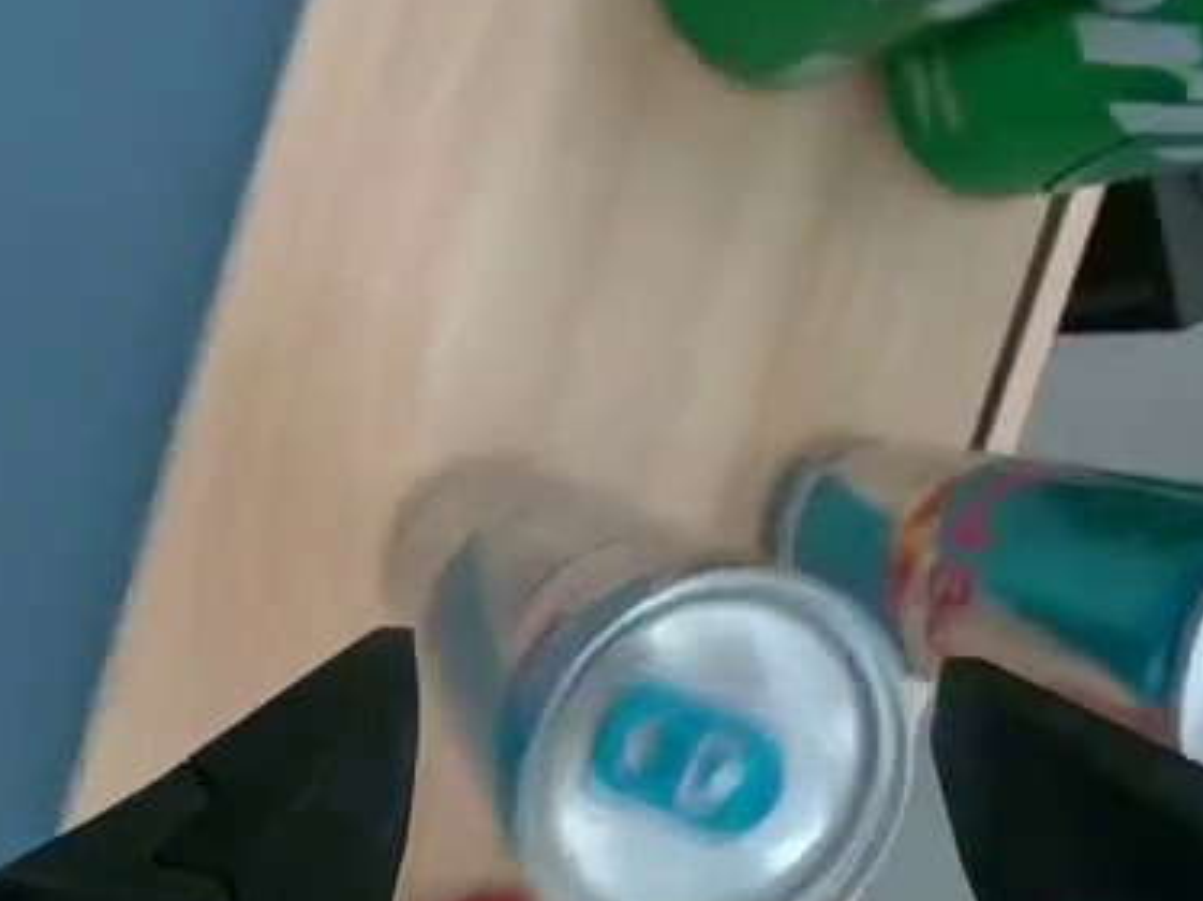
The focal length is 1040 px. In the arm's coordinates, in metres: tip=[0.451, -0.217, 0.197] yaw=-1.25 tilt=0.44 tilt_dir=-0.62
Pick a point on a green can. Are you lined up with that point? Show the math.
Green can: pixel (792, 4)
Going straight down, the gripper lands at: (606, 636)
Error right in the image ≈ 0.059 m
Error up in the image ≈ 0.107 m
Image right, in the arm's axes = (cos(yaw), sin(yaw)) = (cos(-1.25), sin(-1.25)) = (0.315, -0.949)
Image up, in the arm's axes = (-sin(yaw), cos(yaw)) = (0.949, 0.315)
Move = error right × image right + error up × image up = 0.059 × (0.315, -0.949) + 0.107 × (0.949, 0.315) = (0.120, -0.022) m
Target = tip + move = (0.451, -0.217) + (0.120, -0.022) = (0.571, -0.239) m
Length of the move = √(0.120² + (-0.022)²) = 0.122 m
Lined up (within 0.02 m)? 0.122 ≥ 0.02, so no
